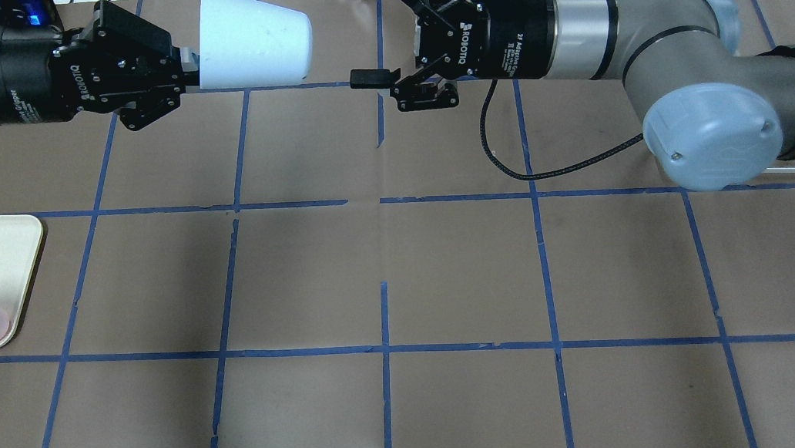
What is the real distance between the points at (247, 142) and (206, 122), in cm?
9.3
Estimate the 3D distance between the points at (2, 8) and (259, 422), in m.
0.574
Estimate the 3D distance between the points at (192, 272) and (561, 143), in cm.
64.5
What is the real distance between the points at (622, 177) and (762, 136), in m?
0.539
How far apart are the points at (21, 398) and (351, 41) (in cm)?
79.7
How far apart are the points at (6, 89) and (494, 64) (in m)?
0.376
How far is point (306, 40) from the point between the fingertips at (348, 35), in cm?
6.6
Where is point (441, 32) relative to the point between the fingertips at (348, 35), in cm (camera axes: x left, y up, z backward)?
-7.9, -0.6, 2.7
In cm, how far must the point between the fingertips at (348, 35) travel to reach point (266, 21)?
8.8
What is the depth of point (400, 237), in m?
0.855
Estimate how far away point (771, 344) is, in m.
0.762
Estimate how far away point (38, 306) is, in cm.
83.9
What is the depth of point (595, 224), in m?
0.846
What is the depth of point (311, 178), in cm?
90.7
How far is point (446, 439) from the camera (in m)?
0.728
